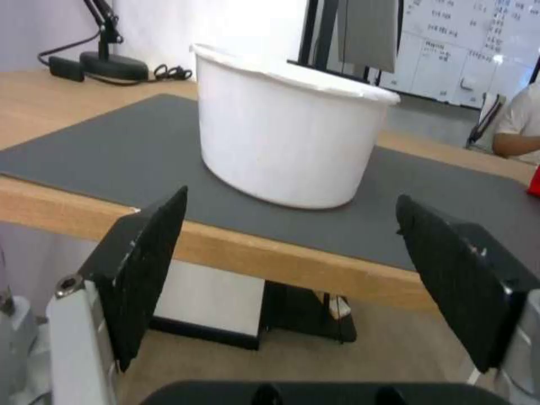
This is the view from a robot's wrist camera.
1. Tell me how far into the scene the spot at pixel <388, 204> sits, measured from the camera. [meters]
0.336
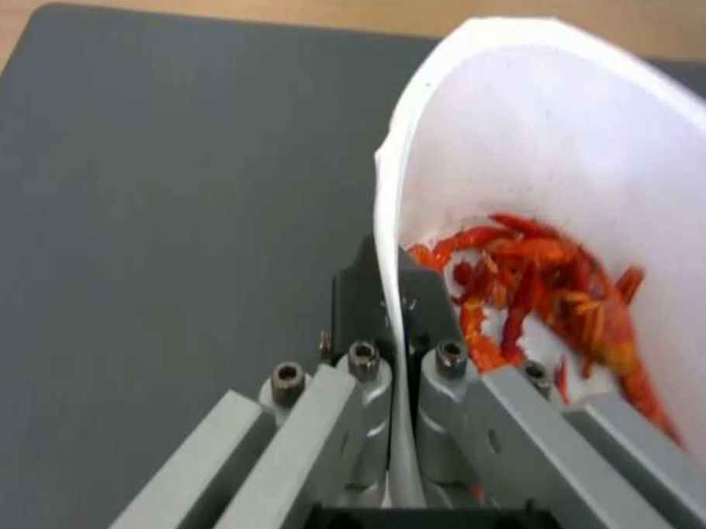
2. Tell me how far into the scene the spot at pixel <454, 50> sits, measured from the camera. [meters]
0.171
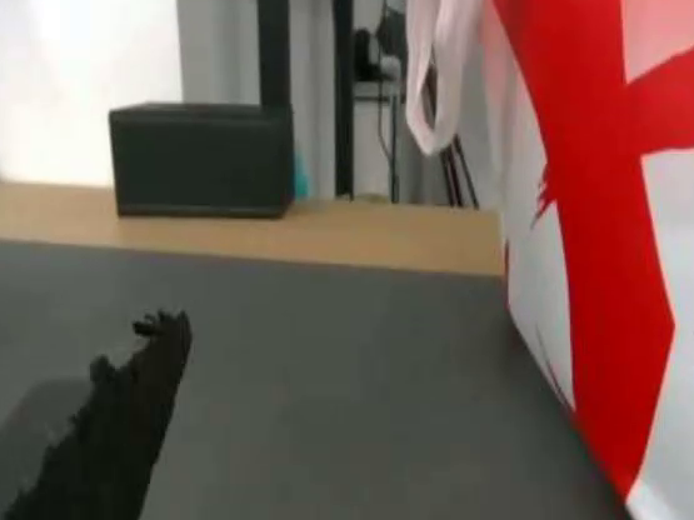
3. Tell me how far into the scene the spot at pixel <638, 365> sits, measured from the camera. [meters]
0.221
